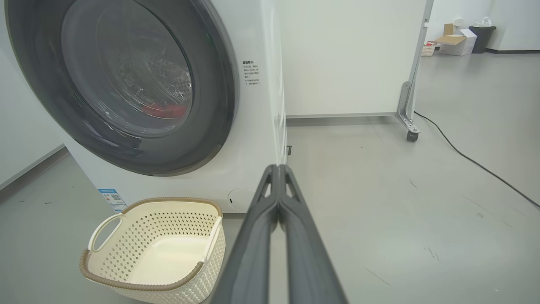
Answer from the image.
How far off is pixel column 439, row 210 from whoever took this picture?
61.0 cm.
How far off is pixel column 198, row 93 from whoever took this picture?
39.2 cm.
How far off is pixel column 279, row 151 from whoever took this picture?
53.9 cm.
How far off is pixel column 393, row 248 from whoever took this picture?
53.1 cm.
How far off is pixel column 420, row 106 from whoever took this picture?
119.0 cm.
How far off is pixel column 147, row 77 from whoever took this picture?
46.6 cm.
